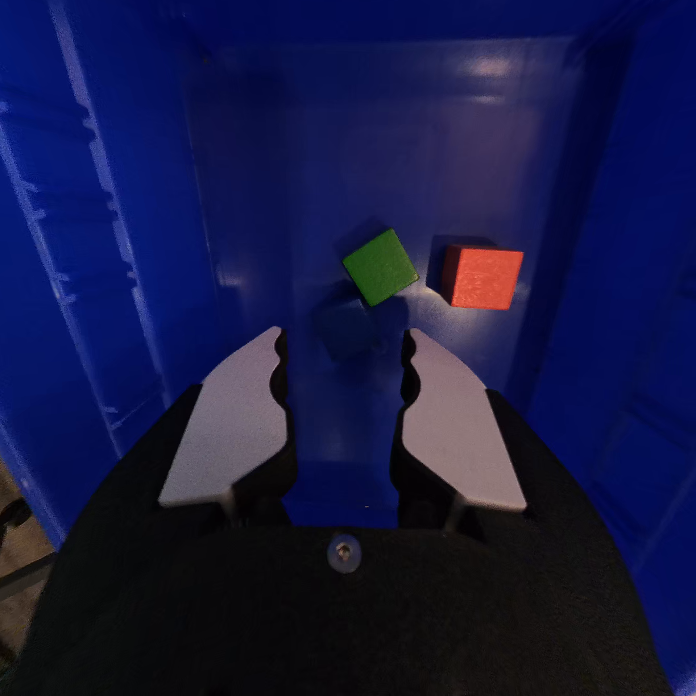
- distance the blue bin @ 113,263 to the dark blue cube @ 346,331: 9.2 cm
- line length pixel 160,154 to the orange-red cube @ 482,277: 14.3 cm
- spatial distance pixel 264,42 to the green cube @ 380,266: 10.1 cm
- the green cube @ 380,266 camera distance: 12.7 cm
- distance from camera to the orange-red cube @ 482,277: 12.5 cm
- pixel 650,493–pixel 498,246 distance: 11.3 cm
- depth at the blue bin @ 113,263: 10.2 cm
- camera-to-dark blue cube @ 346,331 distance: 13.9 cm
